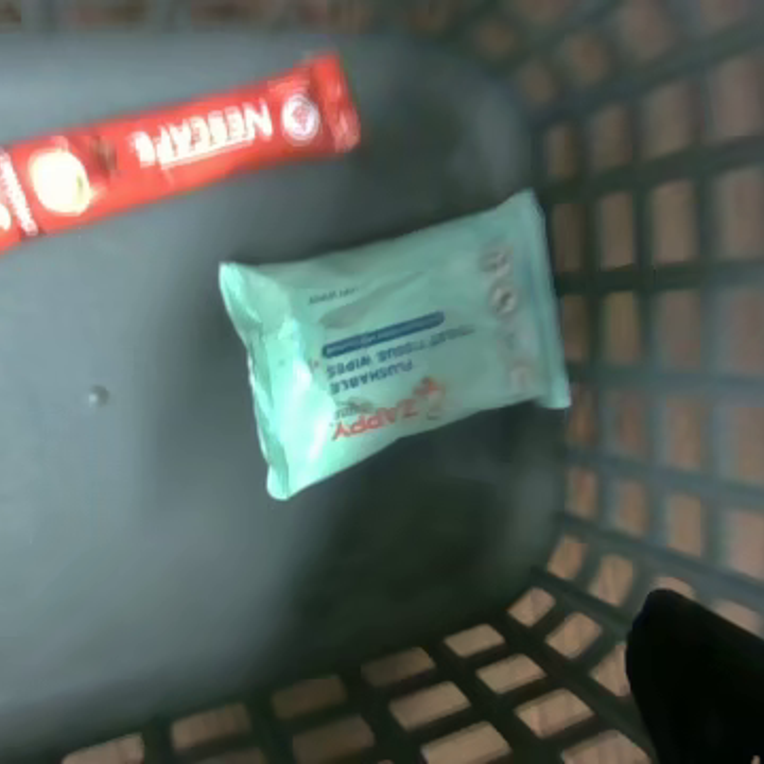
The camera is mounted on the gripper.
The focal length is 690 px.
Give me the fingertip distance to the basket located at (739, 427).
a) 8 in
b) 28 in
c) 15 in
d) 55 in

a)

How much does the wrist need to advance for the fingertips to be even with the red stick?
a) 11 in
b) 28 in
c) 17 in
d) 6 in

d)

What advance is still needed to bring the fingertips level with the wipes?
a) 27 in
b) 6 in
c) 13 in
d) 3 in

b)

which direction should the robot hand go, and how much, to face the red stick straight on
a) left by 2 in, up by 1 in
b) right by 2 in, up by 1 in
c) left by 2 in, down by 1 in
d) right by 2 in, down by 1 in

a)

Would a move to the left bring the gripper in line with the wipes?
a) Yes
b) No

b)

